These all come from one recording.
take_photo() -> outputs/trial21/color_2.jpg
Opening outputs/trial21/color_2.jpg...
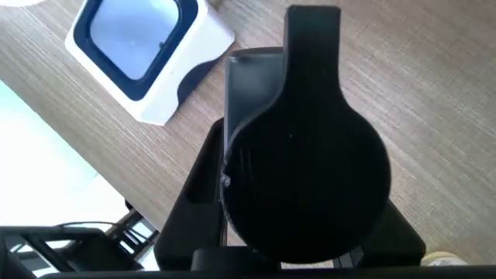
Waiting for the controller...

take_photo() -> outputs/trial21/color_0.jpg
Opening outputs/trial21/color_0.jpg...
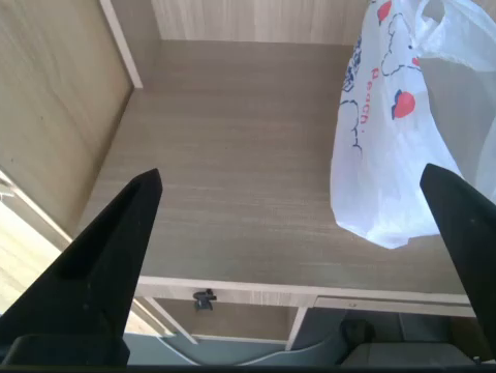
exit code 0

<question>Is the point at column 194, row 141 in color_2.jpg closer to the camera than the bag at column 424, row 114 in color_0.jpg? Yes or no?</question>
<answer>yes</answer>
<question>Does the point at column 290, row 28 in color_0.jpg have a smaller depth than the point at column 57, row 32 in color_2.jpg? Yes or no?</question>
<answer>no</answer>
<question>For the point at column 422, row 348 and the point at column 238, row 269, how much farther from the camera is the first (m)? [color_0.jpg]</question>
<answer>approx. 0.569 m</answer>
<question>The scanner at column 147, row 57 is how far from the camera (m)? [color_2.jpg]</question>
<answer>approx. 0.184 m</answer>
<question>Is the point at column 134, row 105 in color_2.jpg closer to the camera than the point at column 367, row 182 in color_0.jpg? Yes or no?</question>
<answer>yes</answer>
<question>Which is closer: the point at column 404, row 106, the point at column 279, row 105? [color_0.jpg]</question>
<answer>the point at column 404, row 106</answer>
